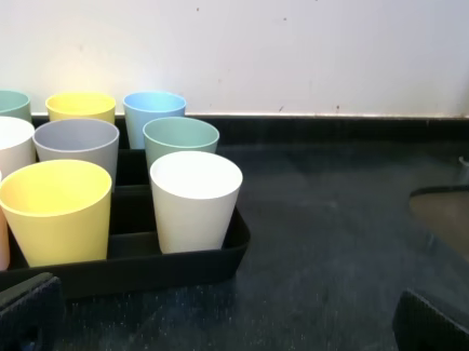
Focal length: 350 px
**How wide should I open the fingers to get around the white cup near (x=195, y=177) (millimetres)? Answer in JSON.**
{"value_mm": 65}

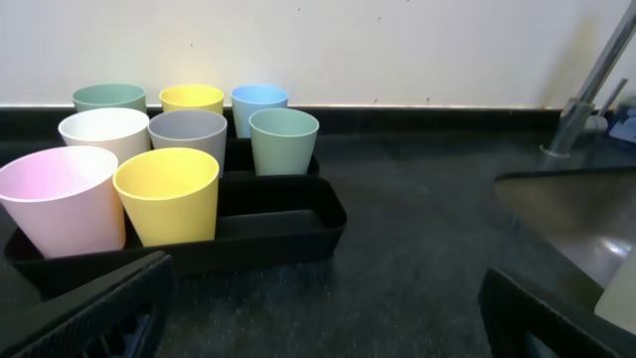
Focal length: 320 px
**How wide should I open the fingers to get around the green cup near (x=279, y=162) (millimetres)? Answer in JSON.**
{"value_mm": 67}

